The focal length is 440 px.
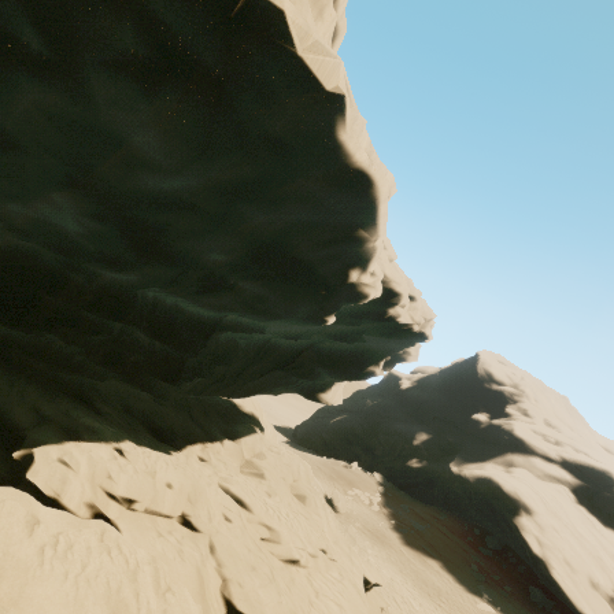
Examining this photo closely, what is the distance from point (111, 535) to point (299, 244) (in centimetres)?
568

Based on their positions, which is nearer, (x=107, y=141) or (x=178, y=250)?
(x=107, y=141)

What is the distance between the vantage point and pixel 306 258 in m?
8.84

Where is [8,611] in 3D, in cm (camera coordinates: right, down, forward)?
(-287, 293, 387)

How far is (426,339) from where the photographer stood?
17.1m

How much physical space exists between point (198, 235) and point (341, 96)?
11.6 feet

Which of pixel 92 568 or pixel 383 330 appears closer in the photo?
pixel 92 568

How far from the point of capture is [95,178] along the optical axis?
5.97 m

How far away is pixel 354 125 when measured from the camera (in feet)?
19.6

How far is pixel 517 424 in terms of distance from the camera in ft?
158

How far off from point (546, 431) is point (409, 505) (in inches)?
689

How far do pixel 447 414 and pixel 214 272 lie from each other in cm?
5019

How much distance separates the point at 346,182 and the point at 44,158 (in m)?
4.26

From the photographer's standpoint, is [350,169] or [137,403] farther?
[137,403]

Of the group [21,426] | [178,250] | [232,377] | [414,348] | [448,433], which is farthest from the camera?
[448,433]

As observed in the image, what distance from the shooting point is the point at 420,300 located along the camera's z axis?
51.5 feet

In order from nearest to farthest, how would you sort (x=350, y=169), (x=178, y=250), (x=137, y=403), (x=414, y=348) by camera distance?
(x=350, y=169)
(x=178, y=250)
(x=137, y=403)
(x=414, y=348)

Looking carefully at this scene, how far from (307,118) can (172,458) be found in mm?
11030

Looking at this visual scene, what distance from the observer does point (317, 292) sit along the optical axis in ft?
31.2

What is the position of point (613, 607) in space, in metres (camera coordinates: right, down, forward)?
(20.62, 20.53, 31.76)

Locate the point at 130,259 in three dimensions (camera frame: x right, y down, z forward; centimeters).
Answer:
(-330, -87, 788)

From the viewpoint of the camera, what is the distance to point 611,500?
4004 centimetres

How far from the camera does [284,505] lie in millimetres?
15106
